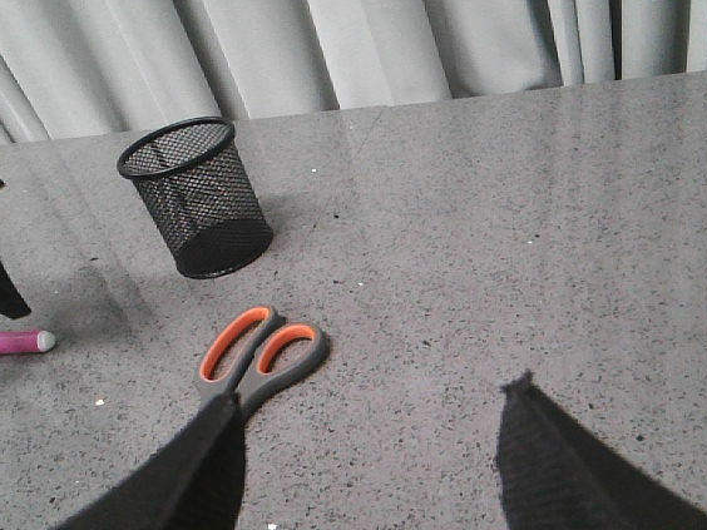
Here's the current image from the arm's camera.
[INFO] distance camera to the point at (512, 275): 41.4 centimeters
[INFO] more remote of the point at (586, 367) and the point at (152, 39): the point at (152, 39)
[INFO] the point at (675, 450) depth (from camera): 28.8 centimeters
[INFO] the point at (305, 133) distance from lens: 67.6 centimeters
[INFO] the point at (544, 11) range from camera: 59.1 centimeters
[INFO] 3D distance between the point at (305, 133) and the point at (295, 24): 11.1 centimeters
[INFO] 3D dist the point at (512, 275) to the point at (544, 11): 31.5 centimeters
